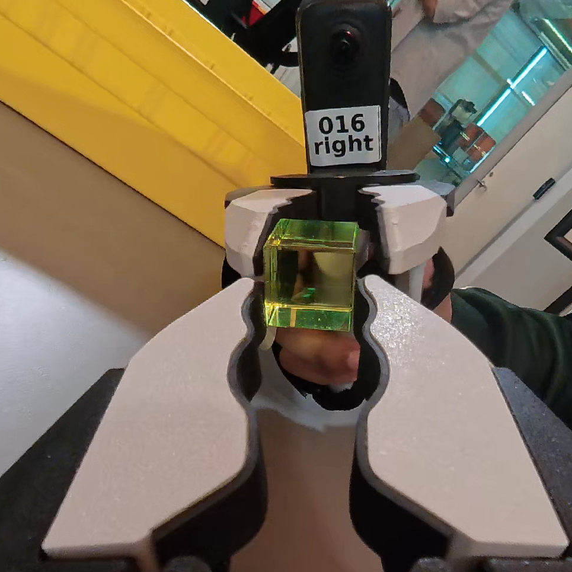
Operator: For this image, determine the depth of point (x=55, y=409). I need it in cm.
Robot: It's 18.4 cm away.
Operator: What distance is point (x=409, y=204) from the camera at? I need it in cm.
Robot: Somewhere near 14.9 cm.
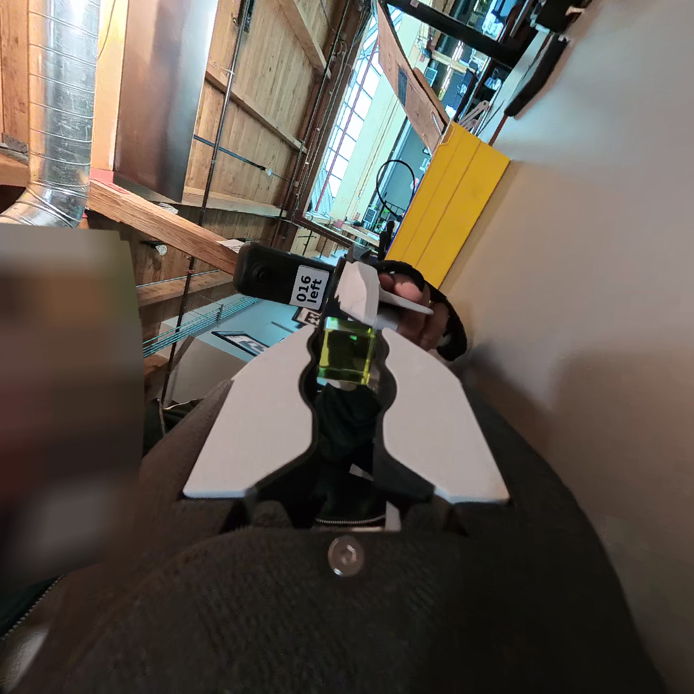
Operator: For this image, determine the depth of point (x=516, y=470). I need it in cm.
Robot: It's 6.9 cm away.
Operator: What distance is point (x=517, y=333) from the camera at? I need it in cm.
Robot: Somewhere near 19.9 cm.
